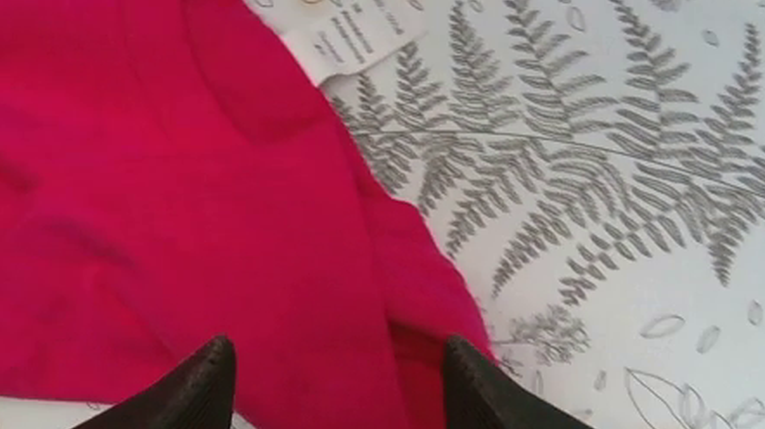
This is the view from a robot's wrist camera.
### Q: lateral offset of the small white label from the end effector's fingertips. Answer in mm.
Right 13 millimetres

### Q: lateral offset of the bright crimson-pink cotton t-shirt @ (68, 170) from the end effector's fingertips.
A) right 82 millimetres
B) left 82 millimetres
B

